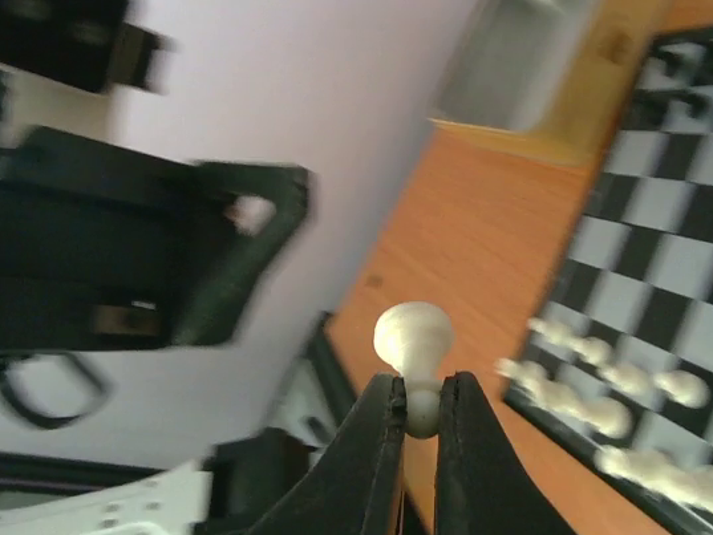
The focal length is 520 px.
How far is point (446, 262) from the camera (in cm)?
47.8
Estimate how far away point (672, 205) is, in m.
0.294
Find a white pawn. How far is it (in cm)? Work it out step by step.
Pixel: (624, 376)
Endpoints: (611, 367), (647, 390)
Apparent size = sqrt((647 - 611)^2 + (390 - 367)^2) = 43 px
Actual size ≈ 2.1 cm
Distance = focal length * actual size / apparent size = 520 * 2.1 / 43 = 25.4 cm
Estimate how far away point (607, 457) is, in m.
0.272
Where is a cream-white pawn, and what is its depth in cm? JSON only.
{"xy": [683, 386], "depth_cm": 25.3}
